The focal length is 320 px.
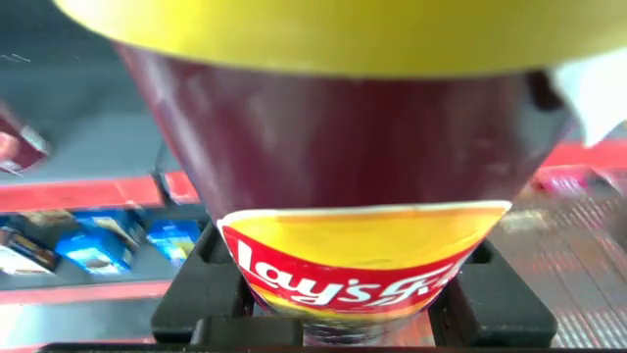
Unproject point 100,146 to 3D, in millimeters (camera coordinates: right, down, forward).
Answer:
(-317, -44, 473)

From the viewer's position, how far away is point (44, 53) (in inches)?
22.54

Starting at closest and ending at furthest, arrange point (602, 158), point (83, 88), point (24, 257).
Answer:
point (602, 158)
point (83, 88)
point (24, 257)

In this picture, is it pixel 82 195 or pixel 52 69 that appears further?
pixel 52 69

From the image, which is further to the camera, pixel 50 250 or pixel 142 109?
pixel 50 250

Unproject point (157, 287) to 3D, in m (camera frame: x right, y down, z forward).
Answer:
(-0.376, 0.271, 0.770)

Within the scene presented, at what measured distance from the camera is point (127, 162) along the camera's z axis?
0.45 m

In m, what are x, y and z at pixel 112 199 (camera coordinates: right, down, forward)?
(-0.278, 0.032, 0.441)

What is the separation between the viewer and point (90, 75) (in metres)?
0.58

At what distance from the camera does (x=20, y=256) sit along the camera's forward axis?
701 mm

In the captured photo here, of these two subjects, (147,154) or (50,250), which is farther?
(50,250)

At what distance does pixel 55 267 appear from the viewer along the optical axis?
78.6cm

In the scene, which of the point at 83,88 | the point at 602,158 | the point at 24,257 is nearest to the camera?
the point at 602,158

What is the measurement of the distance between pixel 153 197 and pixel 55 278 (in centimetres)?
56.9

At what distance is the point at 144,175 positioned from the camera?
43.6 centimetres

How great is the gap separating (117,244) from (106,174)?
0.40 metres

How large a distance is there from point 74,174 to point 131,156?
78 millimetres

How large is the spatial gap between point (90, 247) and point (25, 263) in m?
0.17

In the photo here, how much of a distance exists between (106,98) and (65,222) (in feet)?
1.65

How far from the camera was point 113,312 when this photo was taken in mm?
973

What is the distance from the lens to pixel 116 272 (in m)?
0.77

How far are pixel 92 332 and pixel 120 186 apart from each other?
82.9 centimetres

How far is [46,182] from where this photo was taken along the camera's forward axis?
0.43 metres
